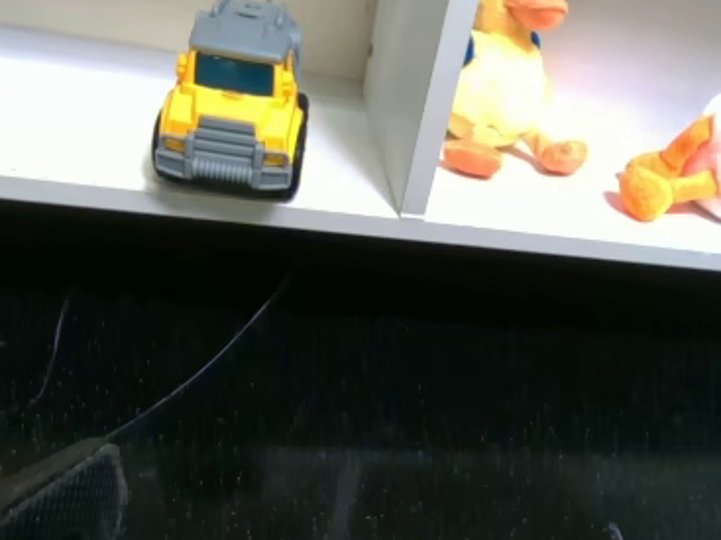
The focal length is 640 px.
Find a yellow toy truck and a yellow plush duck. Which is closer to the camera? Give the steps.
Yellow toy truck: at (230, 126), depth ≈ 25.2 cm
Yellow plush duck: at (505, 87), depth ≈ 35.7 cm
Compare the depths: 25.2 < 35.7
Answer: yellow toy truck
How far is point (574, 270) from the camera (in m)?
0.48
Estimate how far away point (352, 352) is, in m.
0.35
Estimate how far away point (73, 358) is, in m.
0.31
